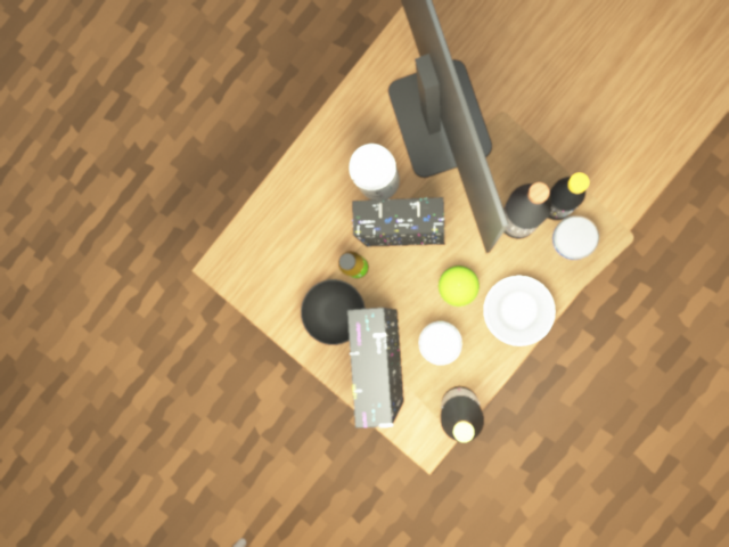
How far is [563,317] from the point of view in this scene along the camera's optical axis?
2039 mm

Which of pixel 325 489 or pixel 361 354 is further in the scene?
pixel 325 489

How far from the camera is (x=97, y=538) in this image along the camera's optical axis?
219.5cm

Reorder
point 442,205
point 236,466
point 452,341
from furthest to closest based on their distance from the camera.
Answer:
point 236,466, point 452,341, point 442,205

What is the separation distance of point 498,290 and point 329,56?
1.286 metres

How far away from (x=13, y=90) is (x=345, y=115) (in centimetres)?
164.9

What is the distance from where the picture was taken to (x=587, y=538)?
1.986 m

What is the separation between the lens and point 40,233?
2.298 metres

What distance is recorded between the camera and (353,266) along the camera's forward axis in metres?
1.189

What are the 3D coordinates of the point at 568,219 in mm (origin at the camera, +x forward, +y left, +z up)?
(1242, -402, 106)

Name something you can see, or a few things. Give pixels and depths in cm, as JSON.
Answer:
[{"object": "bottle", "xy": [567, 195], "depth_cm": 110.3}, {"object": "monitor", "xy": [455, 116], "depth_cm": 98.3}, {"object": "bowl", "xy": [329, 310], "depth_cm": 132.4}]

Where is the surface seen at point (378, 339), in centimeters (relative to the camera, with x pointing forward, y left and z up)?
(102.2, -2.3, -10.6)

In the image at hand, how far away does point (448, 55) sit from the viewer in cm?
86.8

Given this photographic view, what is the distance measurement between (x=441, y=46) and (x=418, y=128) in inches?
17.64

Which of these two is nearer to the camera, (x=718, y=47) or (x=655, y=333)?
(x=718, y=47)

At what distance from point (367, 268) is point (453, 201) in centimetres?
22.7

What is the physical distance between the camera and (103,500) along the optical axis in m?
2.201

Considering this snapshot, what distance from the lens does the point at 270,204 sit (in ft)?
4.463
